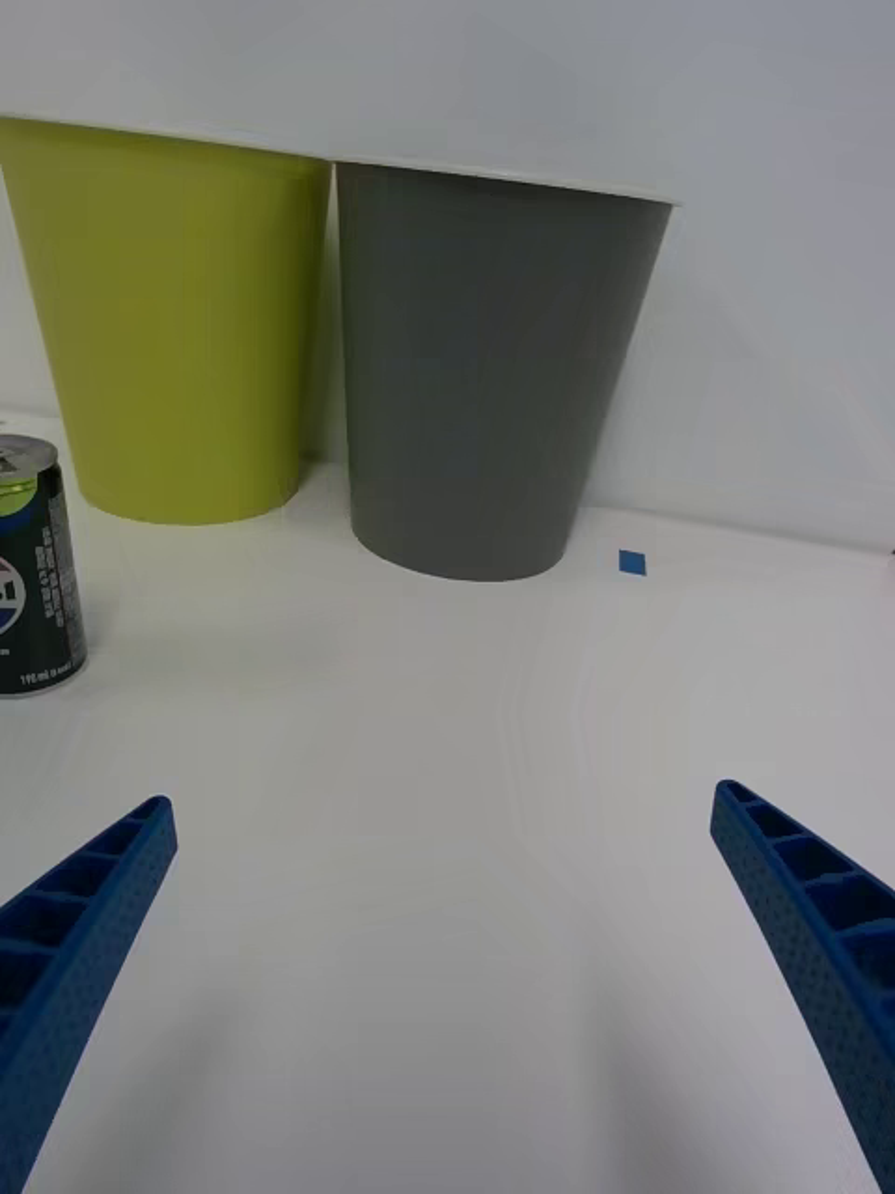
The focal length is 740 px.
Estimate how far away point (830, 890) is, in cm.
11.1
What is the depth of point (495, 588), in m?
0.471
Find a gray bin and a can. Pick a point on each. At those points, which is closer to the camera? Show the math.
Gray bin: pixel (483, 362), depth ≈ 39.5 cm
Can: pixel (41, 627), depth ≈ 31.1 cm
Depths: 31.1 < 39.5
Answer: can
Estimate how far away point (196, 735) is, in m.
0.316
